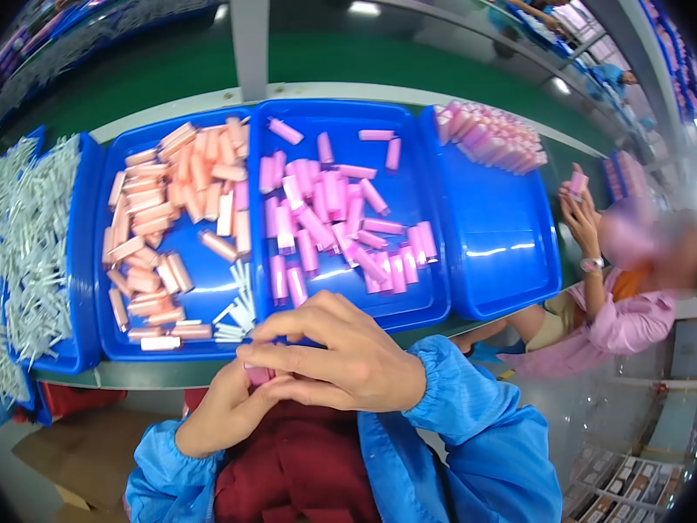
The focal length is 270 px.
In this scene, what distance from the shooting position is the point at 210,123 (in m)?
0.290

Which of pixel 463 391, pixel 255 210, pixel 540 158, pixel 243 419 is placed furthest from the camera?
pixel 540 158

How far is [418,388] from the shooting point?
0.209m

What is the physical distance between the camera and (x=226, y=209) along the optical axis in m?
0.293

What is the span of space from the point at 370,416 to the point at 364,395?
5.34 inches

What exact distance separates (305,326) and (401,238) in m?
0.225

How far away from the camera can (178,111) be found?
312 mm

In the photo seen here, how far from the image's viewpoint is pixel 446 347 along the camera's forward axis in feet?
0.821

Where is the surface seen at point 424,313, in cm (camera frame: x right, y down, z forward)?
(10.4, 7.1, 34.9)

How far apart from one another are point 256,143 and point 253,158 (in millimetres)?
24

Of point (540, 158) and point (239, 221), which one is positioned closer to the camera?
point (239, 221)

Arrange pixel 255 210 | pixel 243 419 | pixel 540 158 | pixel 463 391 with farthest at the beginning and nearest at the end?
pixel 540 158 > pixel 255 210 > pixel 463 391 > pixel 243 419

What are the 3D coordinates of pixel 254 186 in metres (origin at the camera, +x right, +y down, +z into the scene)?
(-0.112, -0.091, 0.297)

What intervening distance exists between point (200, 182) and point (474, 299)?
38.3cm

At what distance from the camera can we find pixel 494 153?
34.5cm

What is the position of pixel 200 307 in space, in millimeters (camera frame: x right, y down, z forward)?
(-182, 56, 288)

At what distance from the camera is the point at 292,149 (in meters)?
0.336

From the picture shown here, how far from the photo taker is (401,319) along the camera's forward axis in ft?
1.143

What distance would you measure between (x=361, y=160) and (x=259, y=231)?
0.588 ft

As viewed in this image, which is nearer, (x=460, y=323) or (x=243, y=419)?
(x=243, y=419)

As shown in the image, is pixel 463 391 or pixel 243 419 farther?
pixel 463 391

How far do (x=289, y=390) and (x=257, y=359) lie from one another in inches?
1.36

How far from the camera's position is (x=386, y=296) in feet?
1.130
